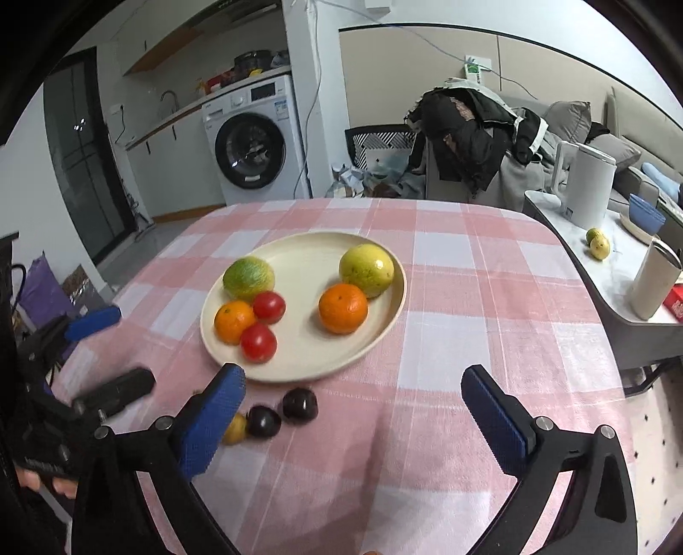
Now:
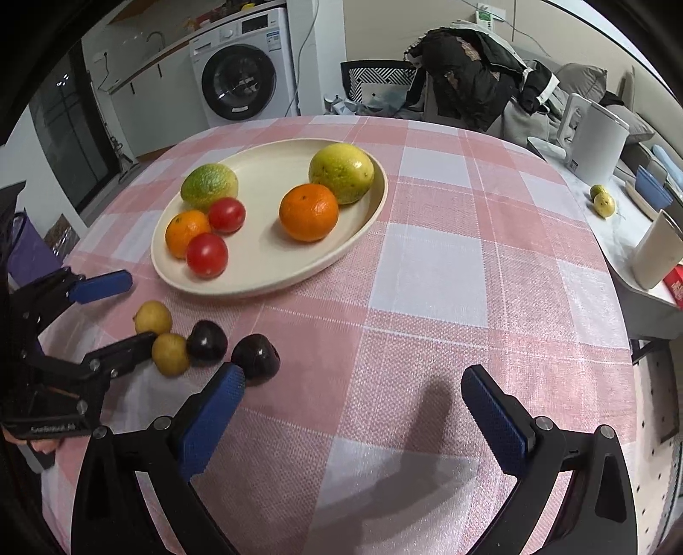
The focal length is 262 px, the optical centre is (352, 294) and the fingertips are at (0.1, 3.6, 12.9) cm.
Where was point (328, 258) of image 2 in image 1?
[364, 351]
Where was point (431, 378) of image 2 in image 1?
[449, 437]
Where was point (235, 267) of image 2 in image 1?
[283, 353]
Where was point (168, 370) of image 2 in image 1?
[229, 441]
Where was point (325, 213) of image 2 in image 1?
[358, 311]
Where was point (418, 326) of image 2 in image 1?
[437, 398]
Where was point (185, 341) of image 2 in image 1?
[243, 418]
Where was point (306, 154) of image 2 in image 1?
[332, 246]
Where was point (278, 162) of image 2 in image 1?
[307, 252]
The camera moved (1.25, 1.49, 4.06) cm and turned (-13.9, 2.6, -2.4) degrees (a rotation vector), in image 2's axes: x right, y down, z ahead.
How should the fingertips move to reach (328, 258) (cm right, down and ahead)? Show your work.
Match in image 1: (364, 351)
Lens distortion: small
Corrected for the turn = (364, 351) rotated by (13.9, -2.6, 2.4) degrees = (351, 287)
Parallax in y = 287 − 258 = 29 px
Pixels from centre = 287 − 294 = -7 px
Depth = (focal length × move down − pixels from centre × move ahead) ÷ parallax = (262 × 1.49 − (-7) × 4.06) ÷ 29 = (390.38 − (-28.42)) ÷ 29 = 418.8 ÷ 29 = 14.4 cm
Right of the camera = (x − centre x) × depth ÷ focal length = (328 − 352) × 14.4 ÷ 262 = -1.3 cm
Down from the camera = (y − centre y) × depth ÷ focal length = (258 − 294) × 14.4 ÷ 262 = -2.0 cm
From the fingertips = (right, down, depth) − fingertips = (-1.3, -2.0, 14.4) − (0.1, 3.6, 12.9) = (-1.4, -5.6, 1.5) cm
Is that point where the fingertips would close? no
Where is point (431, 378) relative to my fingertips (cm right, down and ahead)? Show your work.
Match in image 1: (449, 437)
Lens distortion: too large to triangulate
Depth ≈ 12.5 cm
Right of the camera ≈ 4.0 cm
Down from the camera ≈ 4.3 cm
From the fingertips = (right, down, depth) − fingertips = (4.0, 4.3, 12.5) − (0.1, 3.6, 12.9) = (3.9, 0.7, -0.4) cm
Is that point where the fingertips would close? maybe
